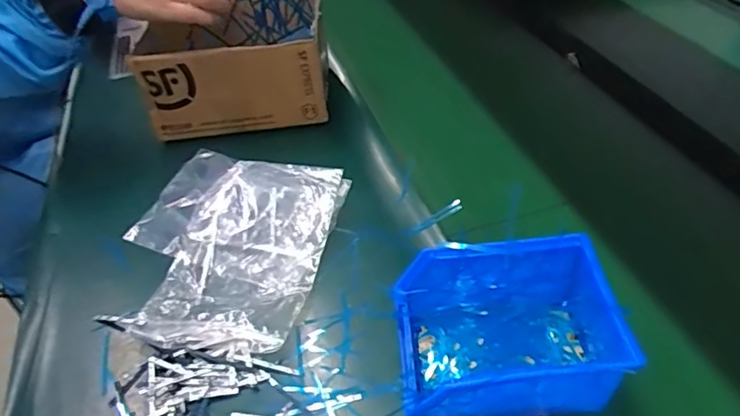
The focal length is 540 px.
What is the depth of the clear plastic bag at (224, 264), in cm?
47.3
